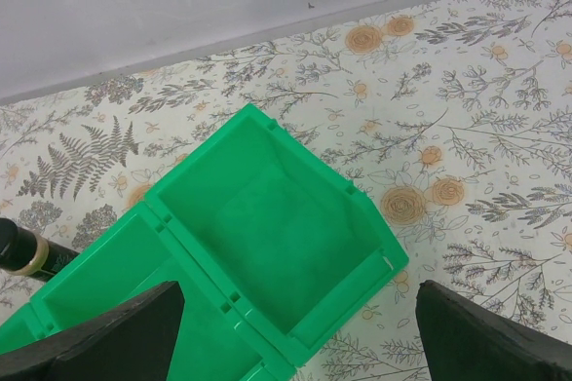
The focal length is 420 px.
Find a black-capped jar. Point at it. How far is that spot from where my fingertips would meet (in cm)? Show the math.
Where the fingertips would meet: at (297, 290), depth ≈ 14.9 cm
Black-capped jar: at (12, 248), depth ≈ 32.7 cm
Forward = object depth - fingertip depth = 32.7 - 14.9 = 17.8 cm
Right of the fingertips ≈ -22.4 cm
Down from the fingertips ≈ -1.0 cm
Straight-line distance = sqrt(forward^2 + right^2 + down^2) = sqrt(17.8^2 + (-22.4)^2 + (-1.0)^2) = 28.6 cm
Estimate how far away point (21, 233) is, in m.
0.334
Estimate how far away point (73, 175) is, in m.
0.475
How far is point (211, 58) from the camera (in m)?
0.493
